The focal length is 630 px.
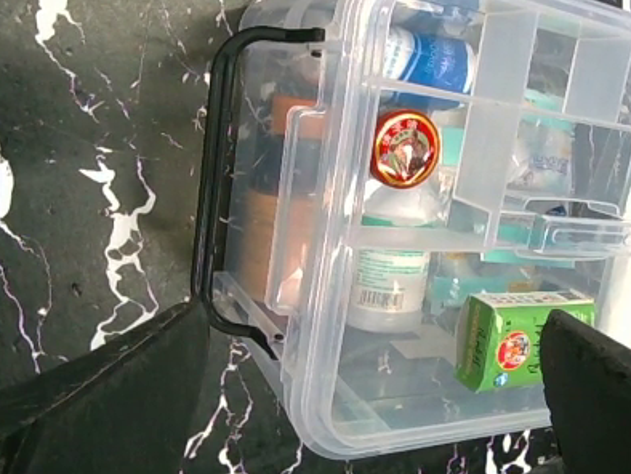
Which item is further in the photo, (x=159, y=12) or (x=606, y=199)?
(x=159, y=12)

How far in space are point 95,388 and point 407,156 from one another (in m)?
0.134

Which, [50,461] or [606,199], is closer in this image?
[50,461]

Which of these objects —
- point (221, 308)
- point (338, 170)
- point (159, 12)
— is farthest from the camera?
point (221, 308)

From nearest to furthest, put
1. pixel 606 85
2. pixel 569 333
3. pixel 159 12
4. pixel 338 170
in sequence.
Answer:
pixel 569 333 → pixel 338 170 → pixel 606 85 → pixel 159 12

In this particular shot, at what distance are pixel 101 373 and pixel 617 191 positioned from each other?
0.214 metres

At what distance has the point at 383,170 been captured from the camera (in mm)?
203

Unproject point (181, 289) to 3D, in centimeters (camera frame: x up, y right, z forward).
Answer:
(-2.5, -6.2, 30.4)

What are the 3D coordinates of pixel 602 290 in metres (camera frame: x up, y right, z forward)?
(-0.023, 0.123, 0.258)

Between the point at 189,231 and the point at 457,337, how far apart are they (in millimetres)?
133

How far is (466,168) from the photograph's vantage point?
0.705 ft

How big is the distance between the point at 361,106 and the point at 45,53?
0.147 metres

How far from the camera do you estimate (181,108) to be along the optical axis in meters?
0.282

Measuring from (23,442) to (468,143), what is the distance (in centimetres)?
17.1

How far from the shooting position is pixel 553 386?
0.131 meters

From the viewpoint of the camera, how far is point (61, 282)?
0.282 meters

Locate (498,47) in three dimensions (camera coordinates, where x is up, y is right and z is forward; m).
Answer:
(0.063, 0.061, 0.202)

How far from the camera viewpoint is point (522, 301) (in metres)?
0.232

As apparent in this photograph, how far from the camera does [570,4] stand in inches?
7.79

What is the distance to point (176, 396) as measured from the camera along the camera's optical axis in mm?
130

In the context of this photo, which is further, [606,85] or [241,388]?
[241,388]

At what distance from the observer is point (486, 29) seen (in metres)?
0.206

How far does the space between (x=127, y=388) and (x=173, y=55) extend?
20.0 centimetres
